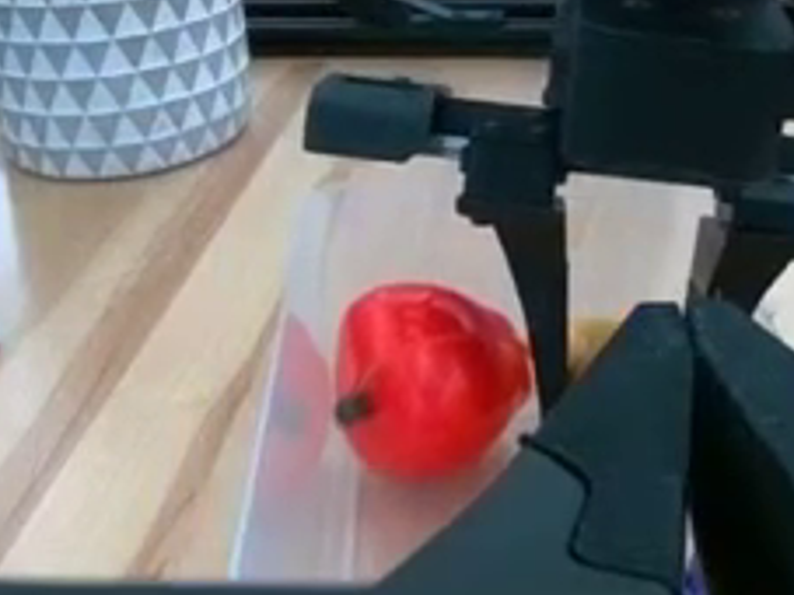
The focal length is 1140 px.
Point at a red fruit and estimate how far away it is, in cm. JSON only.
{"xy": [435, 362], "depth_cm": 33.9}
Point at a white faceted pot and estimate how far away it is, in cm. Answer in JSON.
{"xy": [110, 1], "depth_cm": 52.9}
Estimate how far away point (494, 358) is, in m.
0.347
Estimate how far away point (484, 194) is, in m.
0.304
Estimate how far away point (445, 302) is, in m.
0.358
